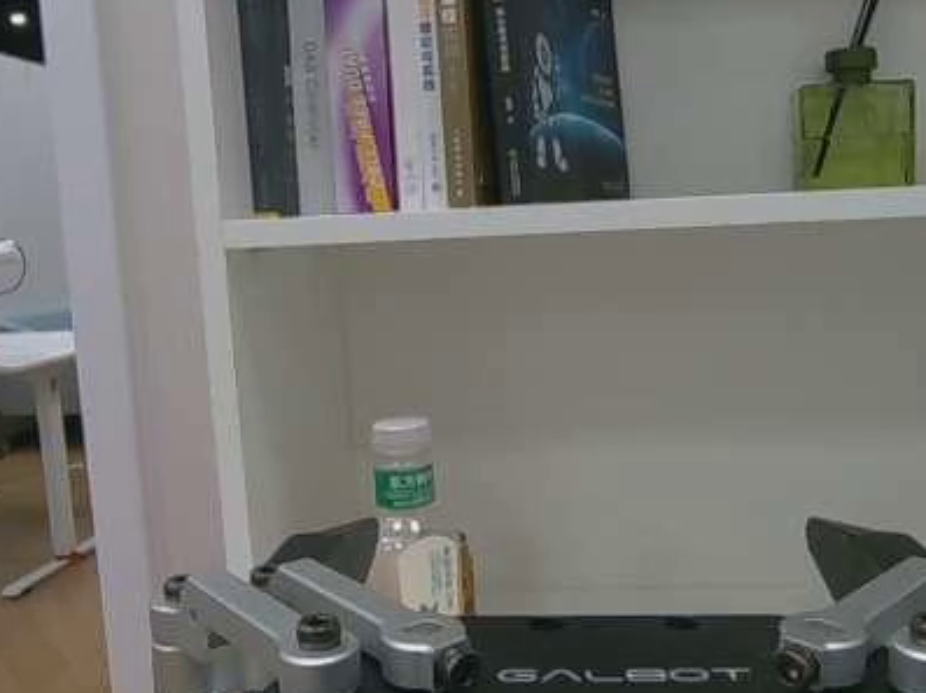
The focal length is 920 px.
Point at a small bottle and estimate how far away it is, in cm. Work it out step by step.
Location: (866, 150)
Edges: (798, 117), (913, 117)
Size in the image = 913 - 798 = 115 px
Physical size ≈ 9.1 cm
Depth = focal length · physical size / size in the image = 920 · 9.1 / 115 = 72.8 cm
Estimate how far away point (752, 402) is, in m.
0.814
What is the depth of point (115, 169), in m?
0.842
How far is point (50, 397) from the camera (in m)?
2.740
